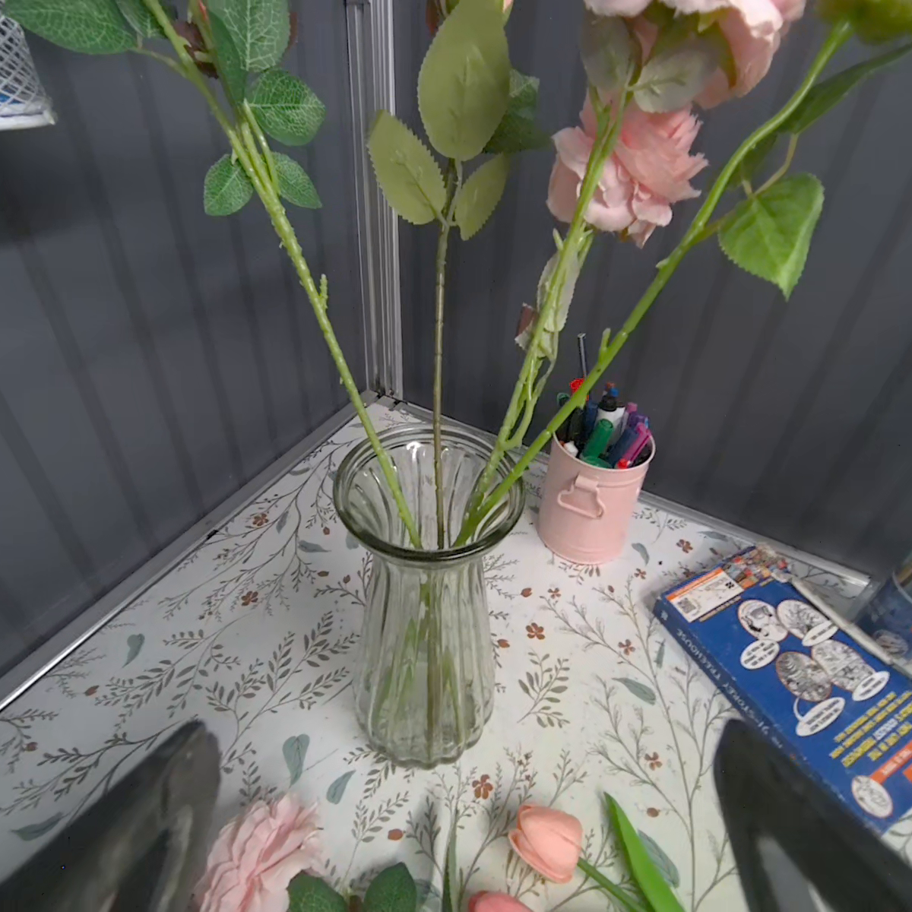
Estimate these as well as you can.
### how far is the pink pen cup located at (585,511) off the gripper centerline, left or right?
Right by 11.3 cm

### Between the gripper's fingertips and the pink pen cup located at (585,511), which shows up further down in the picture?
The gripper's fingertips

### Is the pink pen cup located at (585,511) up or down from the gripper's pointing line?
Down

